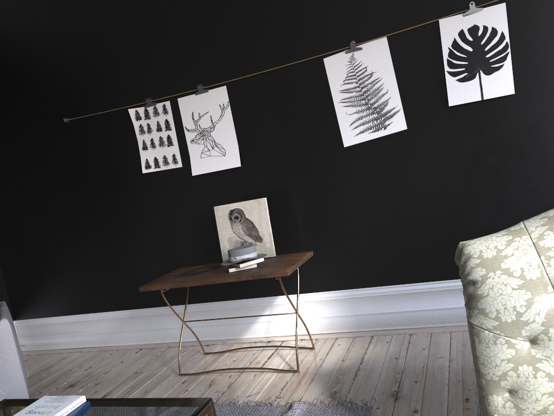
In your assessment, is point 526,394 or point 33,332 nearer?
point 526,394

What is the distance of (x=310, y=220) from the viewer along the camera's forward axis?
147 inches

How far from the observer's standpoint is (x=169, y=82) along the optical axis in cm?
396

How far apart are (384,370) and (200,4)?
3.01m

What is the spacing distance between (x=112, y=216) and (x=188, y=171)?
3.02 ft

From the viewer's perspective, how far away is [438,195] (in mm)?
3366

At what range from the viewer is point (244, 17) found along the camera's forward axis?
3648 millimetres

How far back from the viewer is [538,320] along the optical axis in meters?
1.53

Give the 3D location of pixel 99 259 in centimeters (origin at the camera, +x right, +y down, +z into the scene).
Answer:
(-168, 40, 453)

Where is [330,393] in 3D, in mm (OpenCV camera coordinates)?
(312, 1028, 2807)

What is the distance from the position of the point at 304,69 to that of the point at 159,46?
1265mm

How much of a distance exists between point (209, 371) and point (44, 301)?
239cm

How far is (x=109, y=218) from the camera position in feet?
14.5

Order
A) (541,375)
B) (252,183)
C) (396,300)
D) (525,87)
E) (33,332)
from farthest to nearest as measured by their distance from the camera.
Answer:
(33,332)
(252,183)
(396,300)
(525,87)
(541,375)

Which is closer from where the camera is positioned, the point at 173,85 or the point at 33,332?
the point at 173,85

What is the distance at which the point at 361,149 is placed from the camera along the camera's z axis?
350 cm

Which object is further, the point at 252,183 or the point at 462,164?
the point at 252,183

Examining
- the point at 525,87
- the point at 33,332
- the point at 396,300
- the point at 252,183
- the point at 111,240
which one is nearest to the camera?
the point at 525,87

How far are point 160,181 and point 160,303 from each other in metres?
1.11

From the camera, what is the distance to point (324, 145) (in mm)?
3593

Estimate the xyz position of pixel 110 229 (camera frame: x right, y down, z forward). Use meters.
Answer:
(-1.53, 0.11, 4.42)

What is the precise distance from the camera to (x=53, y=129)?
447cm

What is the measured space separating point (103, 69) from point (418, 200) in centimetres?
287
